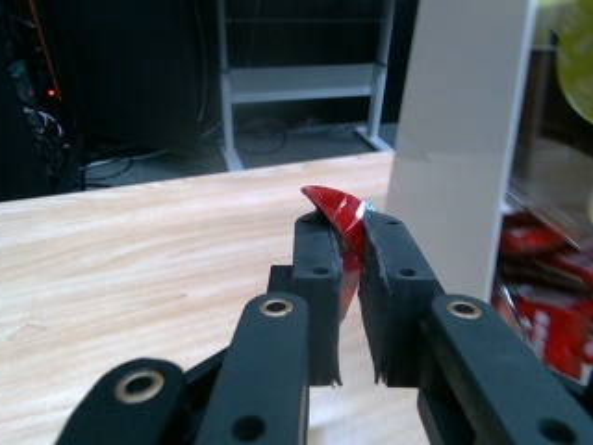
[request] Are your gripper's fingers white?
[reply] No
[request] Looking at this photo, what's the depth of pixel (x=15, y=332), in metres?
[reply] ~0.267 metres.
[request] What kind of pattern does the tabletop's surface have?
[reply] Light wood grain
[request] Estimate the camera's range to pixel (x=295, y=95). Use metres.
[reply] ~1.789 metres.
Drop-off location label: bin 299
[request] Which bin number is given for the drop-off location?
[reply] Bin 299
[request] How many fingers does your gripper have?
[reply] Two
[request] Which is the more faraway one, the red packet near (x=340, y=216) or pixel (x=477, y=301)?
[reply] The red packet near (x=340, y=216).
